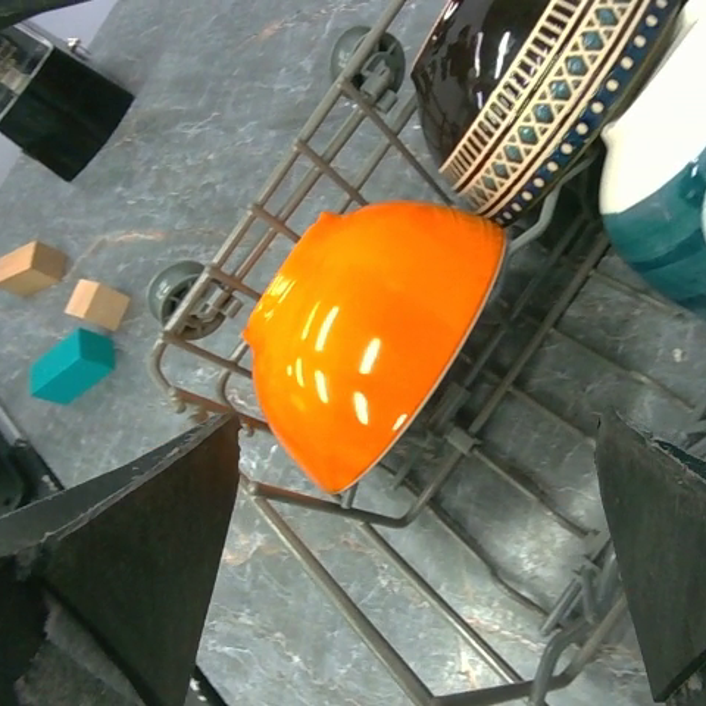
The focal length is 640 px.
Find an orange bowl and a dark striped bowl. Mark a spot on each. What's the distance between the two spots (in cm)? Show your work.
Orange bowl: pixel (369, 336), depth ≈ 19.0 cm
Dark striped bowl: pixel (546, 81), depth ≈ 19.2 cm
Difference across the image ≈ 9.4 cm
Depth difference = 19.2 - 19.0 = 0.2 cm
Straight-line distance = √(difference across the image² + depth difference²) = √(9.4² + 0.2²) = 9.4 cm
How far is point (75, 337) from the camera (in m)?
0.398
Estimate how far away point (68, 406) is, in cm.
42.1
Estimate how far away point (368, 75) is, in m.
0.251
